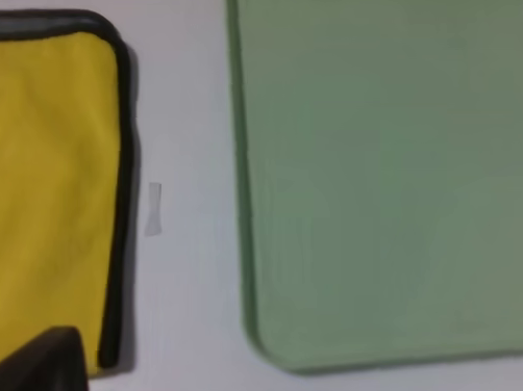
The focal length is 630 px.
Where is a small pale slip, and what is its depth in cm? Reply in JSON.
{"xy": [154, 209], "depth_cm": 44.0}
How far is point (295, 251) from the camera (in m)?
0.429
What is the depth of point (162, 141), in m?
0.461
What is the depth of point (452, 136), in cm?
46.2
